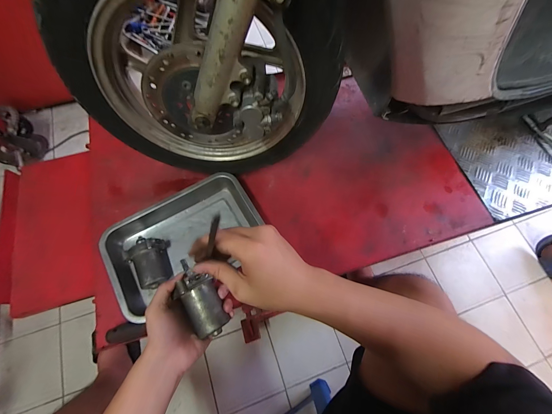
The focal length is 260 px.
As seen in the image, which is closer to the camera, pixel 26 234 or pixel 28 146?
pixel 26 234

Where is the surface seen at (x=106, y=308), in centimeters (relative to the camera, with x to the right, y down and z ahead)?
(-33.1, 19.7, 49.8)

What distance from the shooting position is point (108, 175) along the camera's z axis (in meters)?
0.616

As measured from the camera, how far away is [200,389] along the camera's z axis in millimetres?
735

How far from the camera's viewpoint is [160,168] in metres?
0.621

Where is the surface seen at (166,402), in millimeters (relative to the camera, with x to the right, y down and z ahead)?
(-136, 243, 318)

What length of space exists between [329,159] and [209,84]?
1.303 ft

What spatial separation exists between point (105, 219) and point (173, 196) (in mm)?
158

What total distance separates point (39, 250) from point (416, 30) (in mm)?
748

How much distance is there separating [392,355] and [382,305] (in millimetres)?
53

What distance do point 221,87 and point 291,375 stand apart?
2.605 feet

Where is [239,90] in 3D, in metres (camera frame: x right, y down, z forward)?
(-0.052, -0.165, 0.361)

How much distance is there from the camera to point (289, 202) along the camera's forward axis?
24.04 inches

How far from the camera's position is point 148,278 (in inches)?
19.15

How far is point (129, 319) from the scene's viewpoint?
469 millimetres

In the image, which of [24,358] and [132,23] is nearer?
[24,358]

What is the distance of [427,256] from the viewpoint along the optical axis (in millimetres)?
908

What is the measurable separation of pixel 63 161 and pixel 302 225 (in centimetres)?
63.0

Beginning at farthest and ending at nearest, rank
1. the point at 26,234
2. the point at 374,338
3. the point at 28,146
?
the point at 28,146
the point at 26,234
the point at 374,338

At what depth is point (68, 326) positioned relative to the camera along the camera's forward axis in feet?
2.613

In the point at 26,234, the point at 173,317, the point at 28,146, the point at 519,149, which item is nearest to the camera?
the point at 173,317

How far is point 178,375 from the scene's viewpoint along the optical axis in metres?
0.331

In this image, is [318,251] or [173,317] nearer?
[173,317]
